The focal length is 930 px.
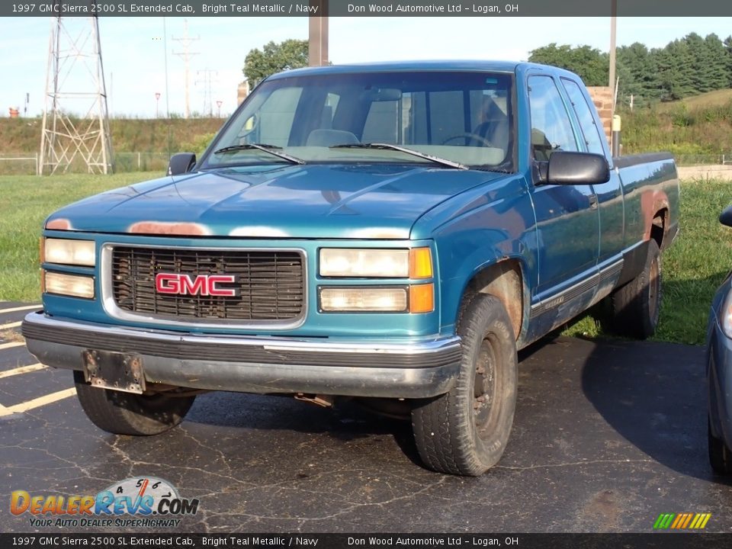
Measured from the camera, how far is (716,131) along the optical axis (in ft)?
170

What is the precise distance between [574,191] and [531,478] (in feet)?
6.00

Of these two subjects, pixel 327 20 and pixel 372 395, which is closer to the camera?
pixel 372 395

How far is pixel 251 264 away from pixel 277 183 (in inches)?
25.8

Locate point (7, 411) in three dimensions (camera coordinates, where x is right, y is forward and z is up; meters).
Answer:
(-2.07, 5.38, -0.79)

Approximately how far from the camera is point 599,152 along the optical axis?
20.7 feet

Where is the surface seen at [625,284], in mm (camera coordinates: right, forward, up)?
(1978, 7094, -78)

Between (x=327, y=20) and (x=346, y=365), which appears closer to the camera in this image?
(x=346, y=365)

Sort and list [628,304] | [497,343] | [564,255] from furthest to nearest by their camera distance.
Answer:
[628,304]
[564,255]
[497,343]

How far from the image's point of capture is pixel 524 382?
5965 mm

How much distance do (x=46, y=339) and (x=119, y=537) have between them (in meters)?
1.00

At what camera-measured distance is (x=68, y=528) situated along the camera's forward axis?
3.74m

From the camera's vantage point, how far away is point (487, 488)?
13.3ft

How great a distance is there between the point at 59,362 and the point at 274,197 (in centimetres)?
120

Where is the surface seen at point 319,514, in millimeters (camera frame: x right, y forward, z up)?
(-188, 3795, -977)

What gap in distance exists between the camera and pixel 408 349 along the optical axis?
3.57 m

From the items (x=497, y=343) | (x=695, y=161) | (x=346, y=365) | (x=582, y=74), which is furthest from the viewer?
(x=582, y=74)

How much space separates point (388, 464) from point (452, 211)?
1.30 meters

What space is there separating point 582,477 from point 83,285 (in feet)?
7.84

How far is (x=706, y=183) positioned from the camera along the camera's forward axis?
15.5m

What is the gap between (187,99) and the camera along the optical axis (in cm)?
7019

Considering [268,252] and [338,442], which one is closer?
[268,252]

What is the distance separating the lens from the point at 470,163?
186 inches
